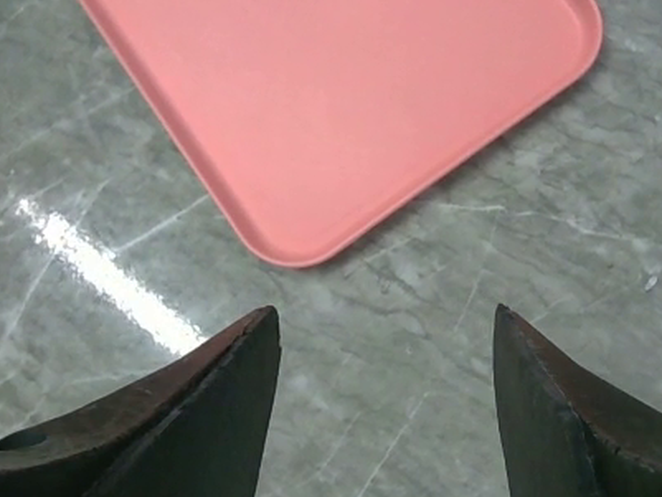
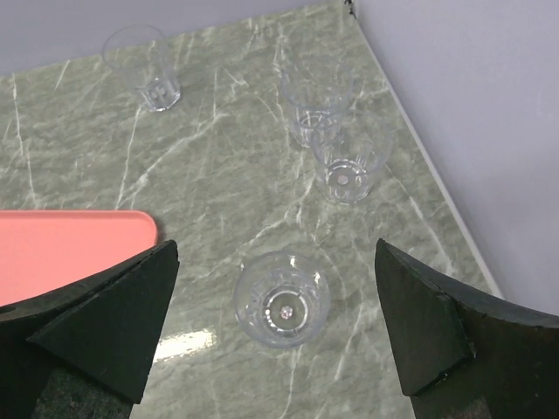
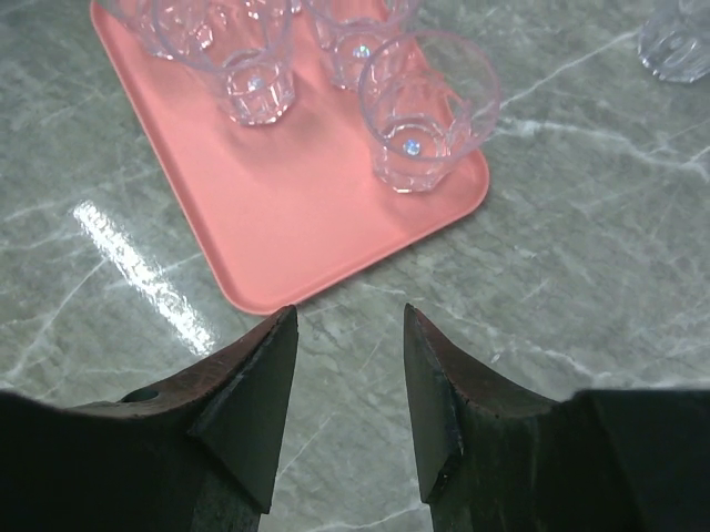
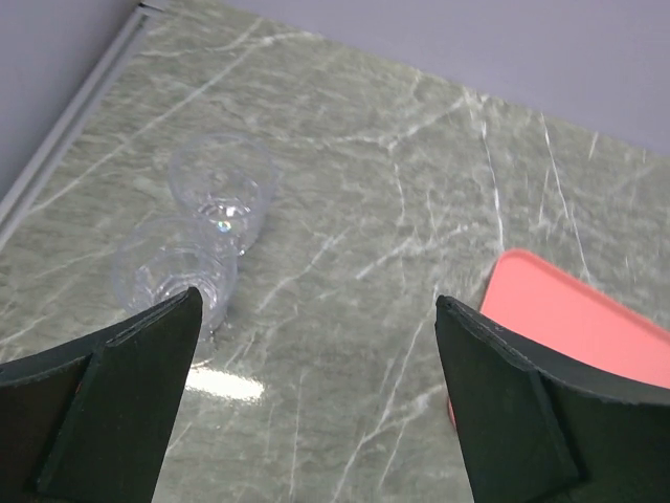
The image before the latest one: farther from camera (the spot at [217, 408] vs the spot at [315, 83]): The spot at [315, 83].
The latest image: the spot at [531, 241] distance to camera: 0.483 meters.
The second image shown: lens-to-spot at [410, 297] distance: 0.105 meters.
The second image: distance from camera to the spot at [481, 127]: 0.375 meters.
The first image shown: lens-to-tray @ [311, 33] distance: 0.356 meters.
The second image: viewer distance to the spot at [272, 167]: 0.455 meters.
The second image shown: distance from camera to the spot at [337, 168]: 0.440 meters.
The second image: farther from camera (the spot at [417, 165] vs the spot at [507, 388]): The spot at [417, 165].
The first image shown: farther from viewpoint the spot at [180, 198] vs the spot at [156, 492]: The spot at [180, 198].
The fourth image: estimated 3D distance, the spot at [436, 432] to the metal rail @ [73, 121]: 0.478 meters.
